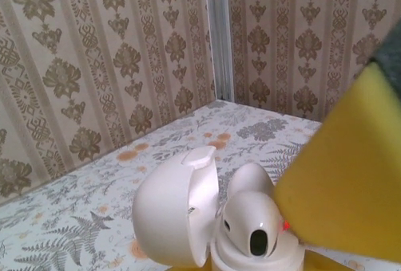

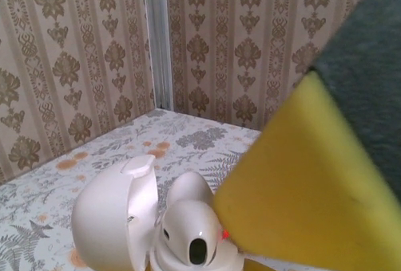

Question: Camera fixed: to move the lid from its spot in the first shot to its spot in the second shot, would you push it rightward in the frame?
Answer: no

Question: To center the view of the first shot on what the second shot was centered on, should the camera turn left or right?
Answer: right

